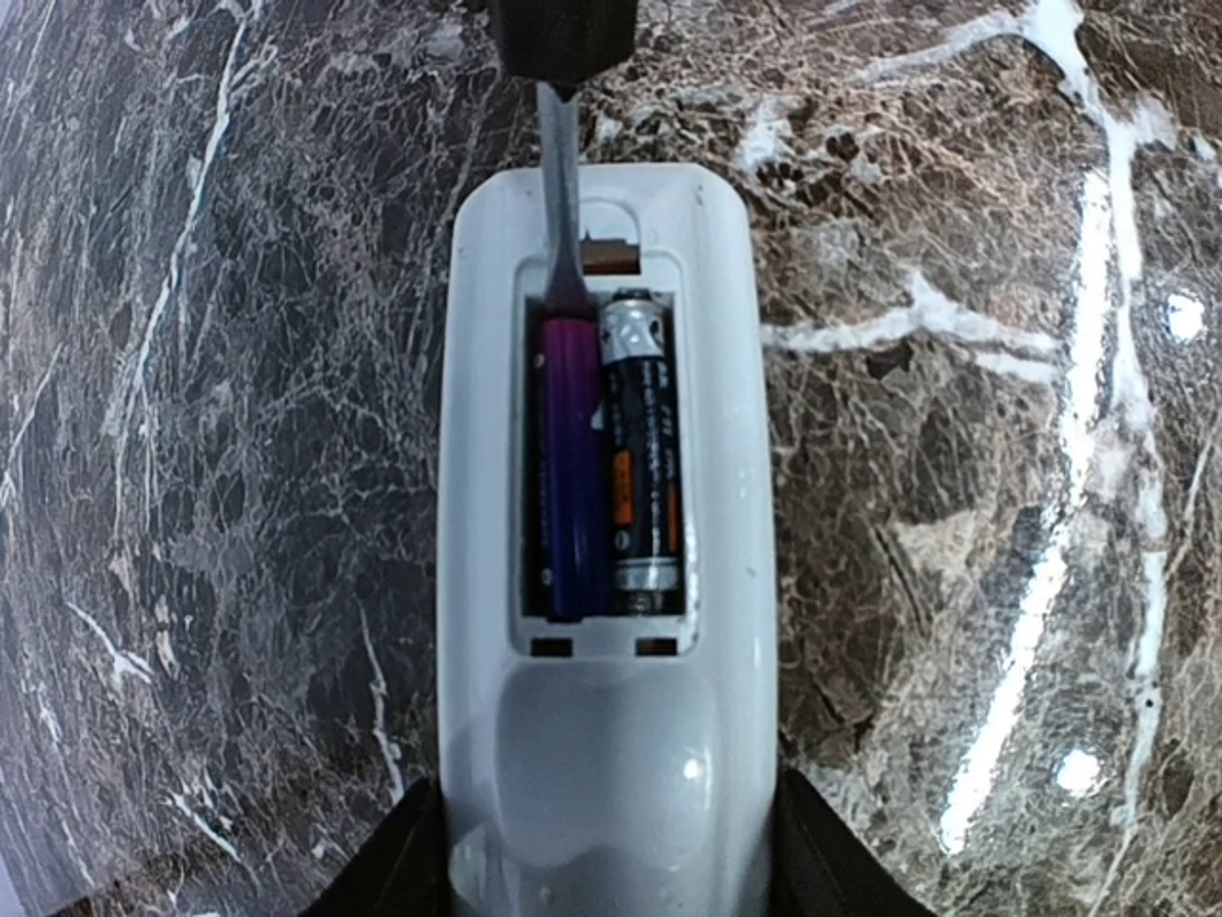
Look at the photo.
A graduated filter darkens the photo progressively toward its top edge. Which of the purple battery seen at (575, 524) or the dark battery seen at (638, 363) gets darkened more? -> the dark battery
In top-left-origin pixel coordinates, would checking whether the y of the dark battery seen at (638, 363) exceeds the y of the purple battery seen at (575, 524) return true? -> no
